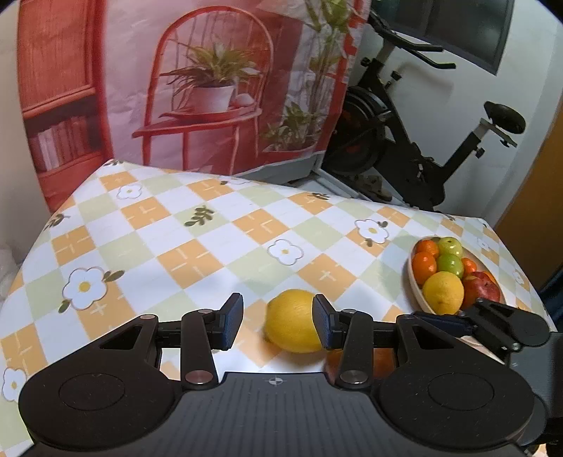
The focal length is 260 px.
<question>what is distance of the lemon at (292, 320) to the camera
[A] 797 mm
[B] 401 mm
[C] 202 mm</question>
<answer>C</answer>
<question>From this vantage point, how far off is the surface at (151, 188)?
[A] 367 mm
[B] 668 mm
[C] 1217 mm
[D] 202 mm</question>
<answer>A</answer>
<question>In three-dimensional space, how far apart are the surface at (336, 45) and the surface at (433, 331)?
[A] 1161 mm
[B] 636 mm</question>
<answer>A</answer>
<question>the camera and the surface at (286, 139) more than 2000 mm apart?
[A] No
[B] Yes</question>
<answer>A</answer>
<question>How far into the scene is the surface at (382, 186), counting from the camera?
[A] 1468 mm
[B] 419 mm
[C] 784 mm
[D] 224 mm</question>
<answer>A</answer>
<question>Distance of the surface at (433, 331) from camera < 40 mm?
[A] No
[B] Yes</question>
<answer>A</answer>
